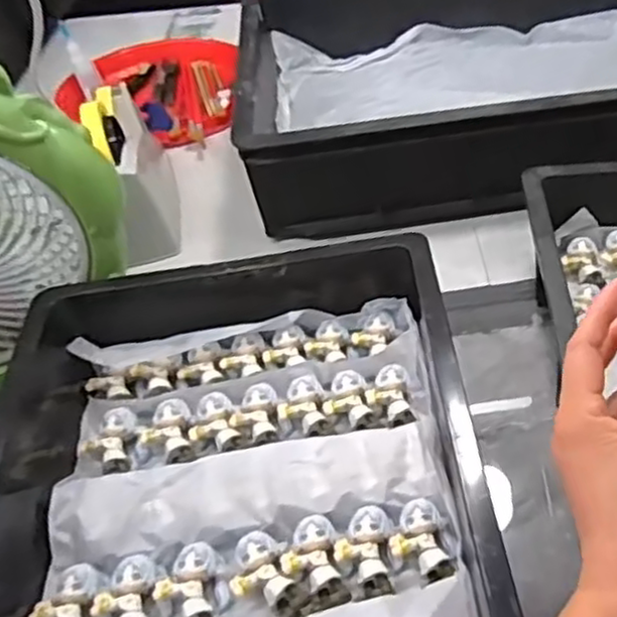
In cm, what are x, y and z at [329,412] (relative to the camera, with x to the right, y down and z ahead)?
(2.1, 8.0, 53.7)

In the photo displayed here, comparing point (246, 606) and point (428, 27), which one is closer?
point (246, 606)

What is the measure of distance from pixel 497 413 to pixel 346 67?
0.603m

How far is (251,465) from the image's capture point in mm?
499

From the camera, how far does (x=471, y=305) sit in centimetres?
62.3

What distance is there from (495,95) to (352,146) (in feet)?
0.979

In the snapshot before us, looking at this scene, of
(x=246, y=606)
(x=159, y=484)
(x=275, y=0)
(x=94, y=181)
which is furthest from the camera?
(x=275, y=0)

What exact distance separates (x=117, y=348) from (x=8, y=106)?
0.601 feet

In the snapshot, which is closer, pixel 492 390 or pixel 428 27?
pixel 492 390

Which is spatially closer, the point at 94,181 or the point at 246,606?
the point at 246,606

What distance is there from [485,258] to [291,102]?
0.363m

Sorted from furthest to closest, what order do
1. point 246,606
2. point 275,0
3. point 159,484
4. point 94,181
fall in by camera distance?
1. point 275,0
2. point 94,181
3. point 159,484
4. point 246,606

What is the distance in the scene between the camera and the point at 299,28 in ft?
3.079

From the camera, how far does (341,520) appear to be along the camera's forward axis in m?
0.465

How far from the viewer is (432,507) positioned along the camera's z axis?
449 millimetres

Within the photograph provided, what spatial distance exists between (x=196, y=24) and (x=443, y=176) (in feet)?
1.982

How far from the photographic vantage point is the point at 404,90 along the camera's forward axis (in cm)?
89.0

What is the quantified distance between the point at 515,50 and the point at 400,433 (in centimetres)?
65.1

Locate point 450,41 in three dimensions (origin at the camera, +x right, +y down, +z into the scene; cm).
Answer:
(20.1, -36.7, 94.9)

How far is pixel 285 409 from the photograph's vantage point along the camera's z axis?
54.2cm

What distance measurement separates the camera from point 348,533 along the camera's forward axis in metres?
0.455

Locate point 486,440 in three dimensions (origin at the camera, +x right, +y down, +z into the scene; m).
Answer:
(0.138, 0.101, 0.513)

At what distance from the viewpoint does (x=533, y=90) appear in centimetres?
84.8
